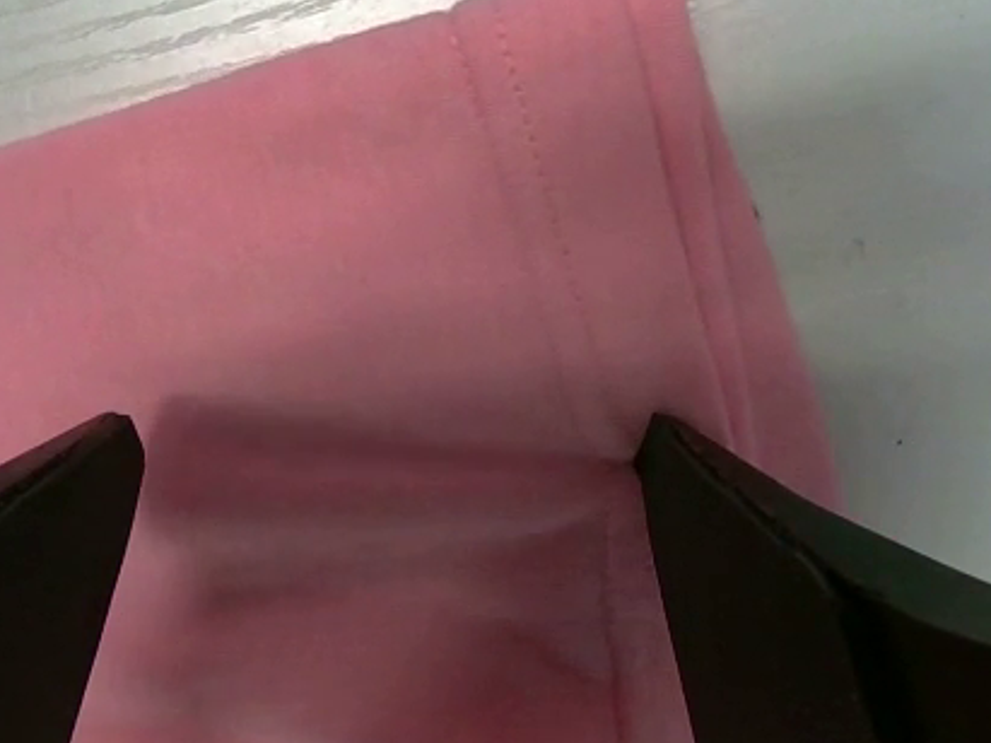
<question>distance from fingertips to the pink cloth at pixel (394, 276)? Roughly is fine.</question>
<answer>3 cm</answer>
